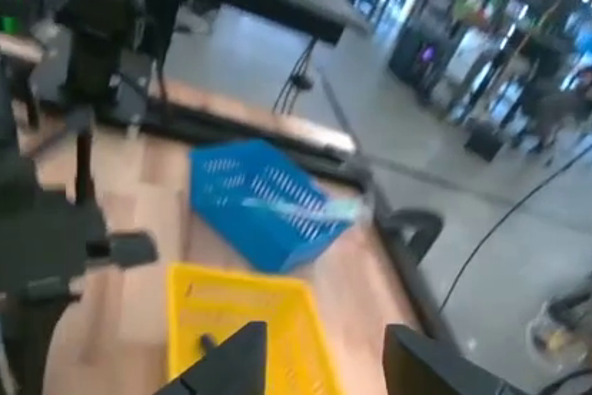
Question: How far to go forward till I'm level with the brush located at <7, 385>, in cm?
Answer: 10.8 centimeters

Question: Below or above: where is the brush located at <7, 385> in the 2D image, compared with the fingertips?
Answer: below

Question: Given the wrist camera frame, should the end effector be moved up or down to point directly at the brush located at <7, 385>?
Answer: down

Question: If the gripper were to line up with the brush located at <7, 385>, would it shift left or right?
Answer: left

